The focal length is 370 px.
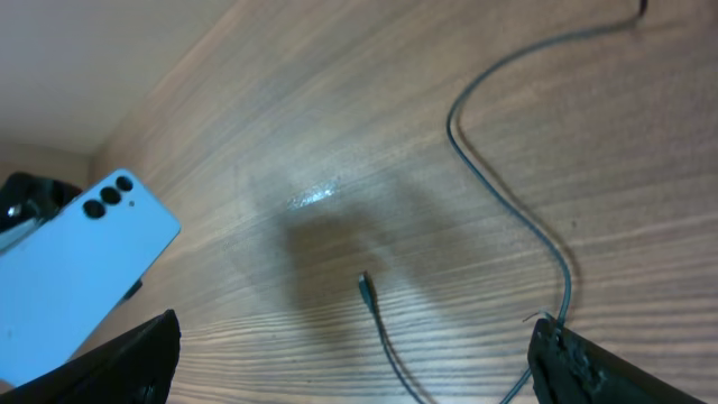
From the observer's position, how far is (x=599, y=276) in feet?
0.848

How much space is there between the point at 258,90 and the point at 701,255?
51.6 centimetres

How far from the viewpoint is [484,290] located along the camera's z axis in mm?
306

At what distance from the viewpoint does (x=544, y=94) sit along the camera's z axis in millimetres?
296

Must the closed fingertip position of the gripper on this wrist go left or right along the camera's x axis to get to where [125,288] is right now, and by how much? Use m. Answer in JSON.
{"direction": "left", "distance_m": 0.165}

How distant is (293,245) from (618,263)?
32.8 centimetres

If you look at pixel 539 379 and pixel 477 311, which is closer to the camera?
pixel 539 379

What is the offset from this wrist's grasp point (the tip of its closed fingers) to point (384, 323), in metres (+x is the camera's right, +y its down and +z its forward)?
(0.029, 0.086, 0.265)

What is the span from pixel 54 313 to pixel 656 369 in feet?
1.265

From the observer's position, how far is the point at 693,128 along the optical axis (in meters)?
0.238

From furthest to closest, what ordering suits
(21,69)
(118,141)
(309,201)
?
(118,141)
(21,69)
(309,201)

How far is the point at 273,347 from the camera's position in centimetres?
45.1

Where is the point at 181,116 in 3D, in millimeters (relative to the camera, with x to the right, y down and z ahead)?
(-325, -159, 677)

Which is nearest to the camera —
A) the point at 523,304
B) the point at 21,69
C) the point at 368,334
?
the point at 523,304

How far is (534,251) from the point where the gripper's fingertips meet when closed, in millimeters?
238

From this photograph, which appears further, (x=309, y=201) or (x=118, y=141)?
(x=118, y=141)

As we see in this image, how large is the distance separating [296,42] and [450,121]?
0.271 metres

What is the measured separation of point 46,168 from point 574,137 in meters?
1.125

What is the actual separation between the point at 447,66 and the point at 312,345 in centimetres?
33.0

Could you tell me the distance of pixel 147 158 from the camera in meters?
0.742

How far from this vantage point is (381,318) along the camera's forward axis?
0.363 metres

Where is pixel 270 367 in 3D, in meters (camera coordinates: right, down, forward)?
(-0.104, 0.206, 0.449)

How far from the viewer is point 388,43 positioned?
40.1 centimetres

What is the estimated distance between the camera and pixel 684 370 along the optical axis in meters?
0.226

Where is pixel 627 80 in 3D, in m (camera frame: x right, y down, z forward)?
(0.199, -0.088, 0.263)

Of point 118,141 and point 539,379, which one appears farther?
point 118,141

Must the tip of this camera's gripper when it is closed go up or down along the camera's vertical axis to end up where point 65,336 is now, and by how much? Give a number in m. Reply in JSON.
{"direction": "down", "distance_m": 0.049}
